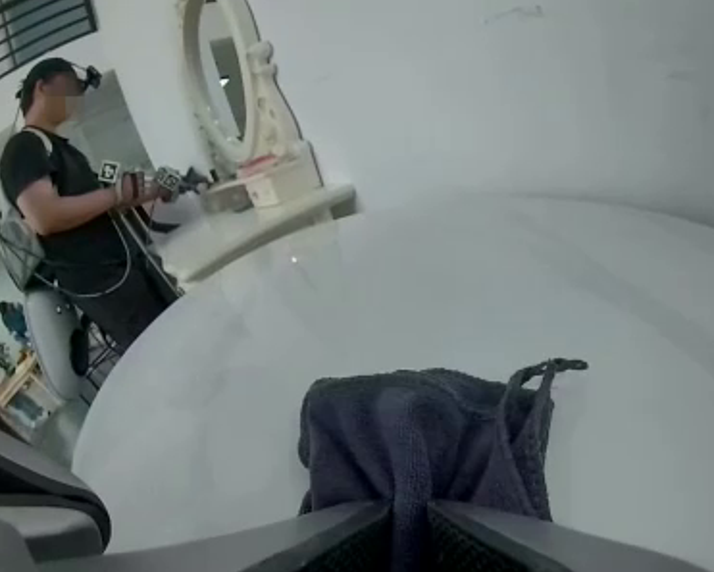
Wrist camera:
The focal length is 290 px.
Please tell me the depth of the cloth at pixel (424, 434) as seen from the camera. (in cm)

It's about 9.9 centimetres away.

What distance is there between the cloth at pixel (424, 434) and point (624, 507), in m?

The distance is about 0.090 metres.

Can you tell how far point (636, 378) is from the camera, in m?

Point (636, 378) sits about 0.105 metres away.

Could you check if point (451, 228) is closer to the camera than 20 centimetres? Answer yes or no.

no

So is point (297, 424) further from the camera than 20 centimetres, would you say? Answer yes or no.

no

